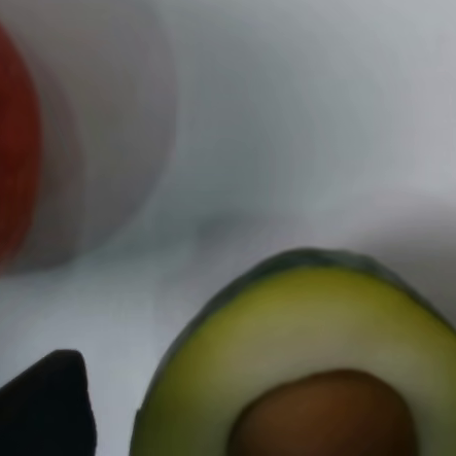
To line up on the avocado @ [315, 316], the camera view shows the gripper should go up.
